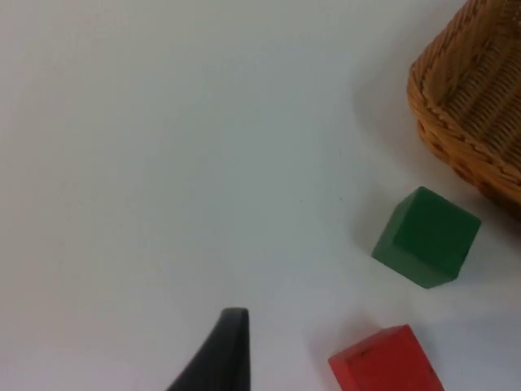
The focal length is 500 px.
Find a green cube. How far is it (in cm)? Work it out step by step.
Pixel: (426, 237)
Edges: (407, 277), (449, 201)
Apparent span = √((449 - 407)² + (277 - 201)²) = 87 px
True span ≈ 6.5 cm
Distance = focal length · true span / apparent span = 500 · 6.5 / 87 = 37.4 cm
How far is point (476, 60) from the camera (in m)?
0.437
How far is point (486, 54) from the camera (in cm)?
44.1
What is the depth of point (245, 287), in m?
0.371
